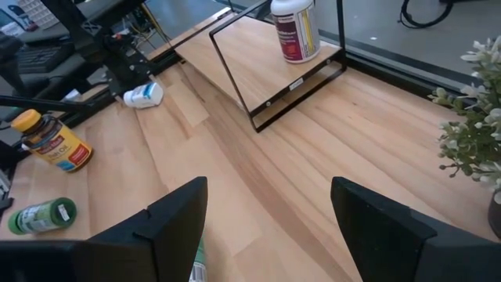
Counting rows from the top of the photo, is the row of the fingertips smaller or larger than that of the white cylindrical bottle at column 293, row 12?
Larger.
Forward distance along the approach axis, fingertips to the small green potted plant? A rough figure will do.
Around 6cm.
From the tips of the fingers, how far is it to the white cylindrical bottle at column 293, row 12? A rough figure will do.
Around 34cm.
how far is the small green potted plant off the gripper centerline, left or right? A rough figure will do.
Right 14cm.
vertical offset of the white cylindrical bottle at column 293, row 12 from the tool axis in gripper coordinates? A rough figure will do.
Up 10cm.
